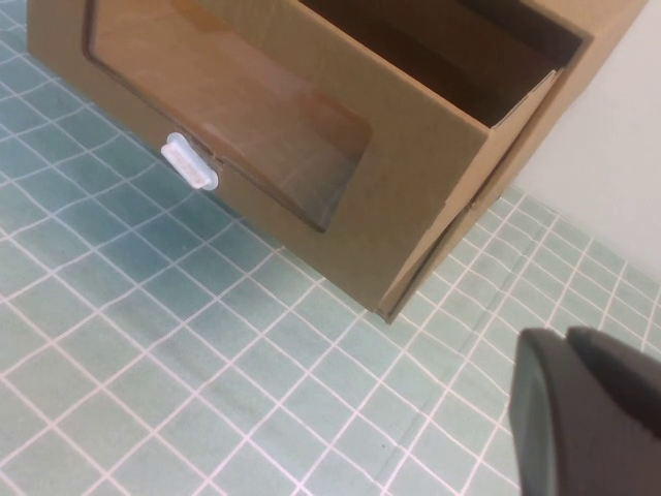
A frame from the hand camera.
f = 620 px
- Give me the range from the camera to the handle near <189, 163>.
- Approx. 0.349 m.
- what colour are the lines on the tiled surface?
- the lines between the tiles are a pale whitish colour.
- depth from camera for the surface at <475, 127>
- Approx. 0.262 m.
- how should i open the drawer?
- grip the little handle on the front and pull it gently straight out, since the drawer looks like light cardboard.
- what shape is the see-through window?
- rectangular with rounded corners
